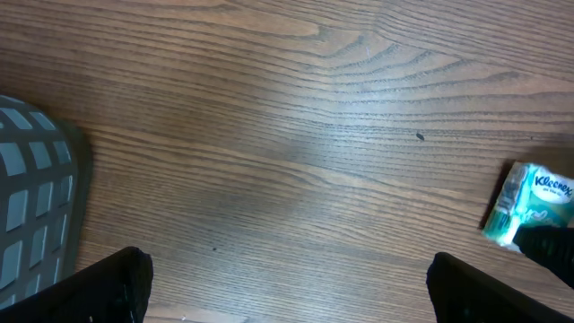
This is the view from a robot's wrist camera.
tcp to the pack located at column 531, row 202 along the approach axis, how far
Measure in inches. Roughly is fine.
Around 6 inches to go.
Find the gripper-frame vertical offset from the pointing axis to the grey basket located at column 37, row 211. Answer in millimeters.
You'd move 37 millimeters down.
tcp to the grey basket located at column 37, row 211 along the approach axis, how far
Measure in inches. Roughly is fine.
Around 3 inches to go.
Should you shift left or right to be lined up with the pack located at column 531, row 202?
I'm going with right.
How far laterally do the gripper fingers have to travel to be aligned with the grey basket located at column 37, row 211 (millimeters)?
Maybe 160 millimeters to the left.
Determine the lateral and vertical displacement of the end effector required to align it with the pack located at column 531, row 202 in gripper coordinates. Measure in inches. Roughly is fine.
It's 8 inches to the right and 3 inches down.
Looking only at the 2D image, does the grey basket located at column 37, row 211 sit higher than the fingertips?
Yes.
